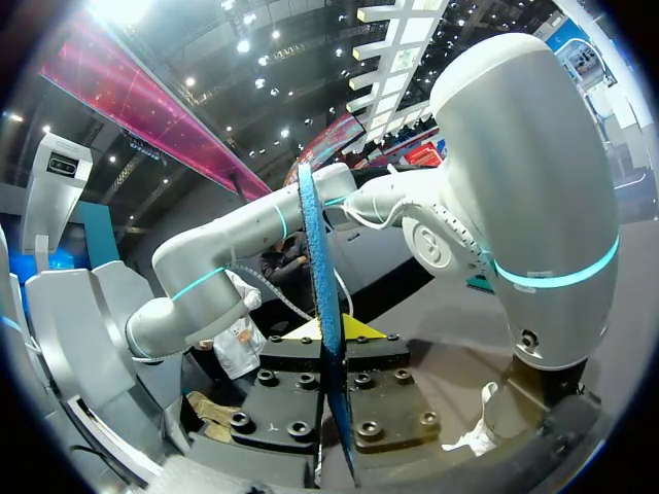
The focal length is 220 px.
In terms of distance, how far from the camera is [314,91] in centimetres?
490.8

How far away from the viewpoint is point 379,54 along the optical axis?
427.0cm

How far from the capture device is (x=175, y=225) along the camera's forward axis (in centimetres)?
533.8

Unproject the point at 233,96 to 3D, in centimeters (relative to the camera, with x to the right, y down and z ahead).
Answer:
(-232.1, -324.4, 385.4)

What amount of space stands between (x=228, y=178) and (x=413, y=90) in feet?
22.579

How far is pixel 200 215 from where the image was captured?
216.38 inches

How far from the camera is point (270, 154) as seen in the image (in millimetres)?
6114

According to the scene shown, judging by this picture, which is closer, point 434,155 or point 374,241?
point 374,241

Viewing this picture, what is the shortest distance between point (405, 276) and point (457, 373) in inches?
95.23

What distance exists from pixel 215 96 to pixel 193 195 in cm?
315.6

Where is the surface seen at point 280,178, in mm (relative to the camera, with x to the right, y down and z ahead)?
(-1718, -1882, 6670)

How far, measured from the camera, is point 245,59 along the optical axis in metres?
3.124

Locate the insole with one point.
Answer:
(321, 278)

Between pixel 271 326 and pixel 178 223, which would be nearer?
pixel 271 326

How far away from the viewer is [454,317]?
57.2 cm

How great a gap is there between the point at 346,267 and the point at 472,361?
7.536ft

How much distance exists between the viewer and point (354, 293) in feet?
8.737

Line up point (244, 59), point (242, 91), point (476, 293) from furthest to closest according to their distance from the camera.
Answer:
1. point (242, 91)
2. point (244, 59)
3. point (476, 293)
